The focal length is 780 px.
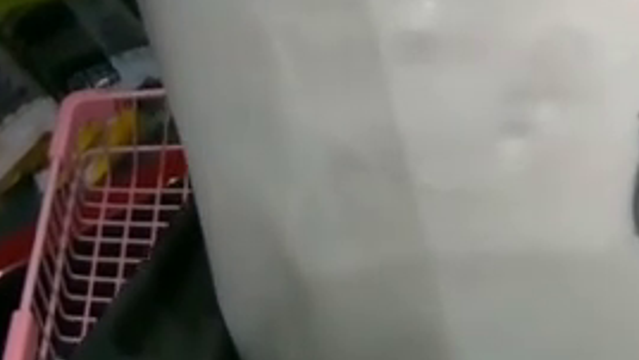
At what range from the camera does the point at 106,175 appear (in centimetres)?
79.0

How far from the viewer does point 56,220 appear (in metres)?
0.701

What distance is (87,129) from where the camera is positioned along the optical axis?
2.515ft

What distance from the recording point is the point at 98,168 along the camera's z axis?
0.786 metres

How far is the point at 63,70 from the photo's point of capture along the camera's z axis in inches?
37.14

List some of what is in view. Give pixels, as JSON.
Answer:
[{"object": "held roll pack", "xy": [525, 84]}]

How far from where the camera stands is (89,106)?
755 mm

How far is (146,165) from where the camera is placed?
0.841 meters
